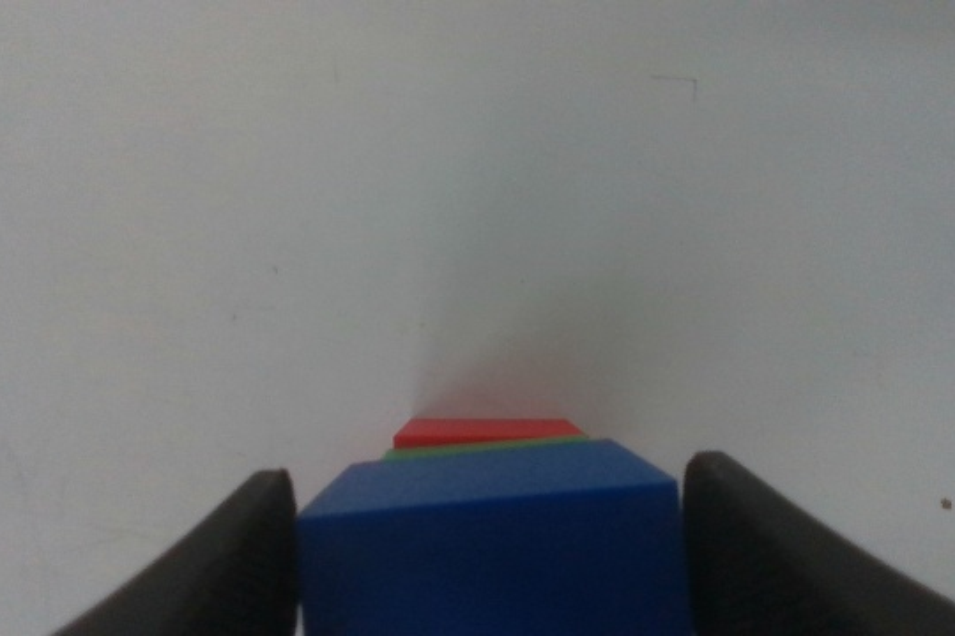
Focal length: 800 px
depth from camera for the blue cube at column 492, row 557
Tell me briefly.
The z-distance from the camera to the blue cube at column 492, row 557 is 0.109 m.
